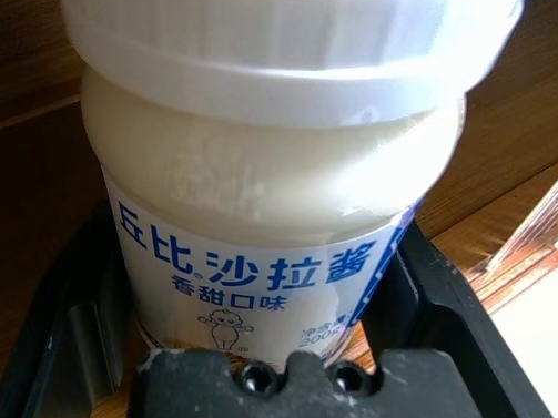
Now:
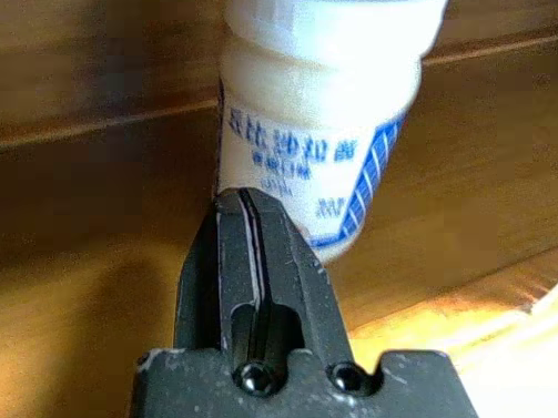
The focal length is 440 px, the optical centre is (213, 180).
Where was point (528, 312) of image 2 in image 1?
[483, 271]
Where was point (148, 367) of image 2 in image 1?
on the gripper
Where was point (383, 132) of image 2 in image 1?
moved
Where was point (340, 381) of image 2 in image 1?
on the gripper
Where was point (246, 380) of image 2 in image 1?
on the gripper
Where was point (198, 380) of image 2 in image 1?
on the gripper
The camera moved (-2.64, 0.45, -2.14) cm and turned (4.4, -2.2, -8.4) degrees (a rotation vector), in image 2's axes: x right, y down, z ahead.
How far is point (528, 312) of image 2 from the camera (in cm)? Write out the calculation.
Match in image 1: (483, 271)
Lens distortion: too large to triangulate
Depth by eye ≈ 14.7 cm
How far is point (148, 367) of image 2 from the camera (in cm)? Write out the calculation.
Match in image 1: it moves with the camera, so can't triangulate
Depth by eye ≈ 5.9 cm
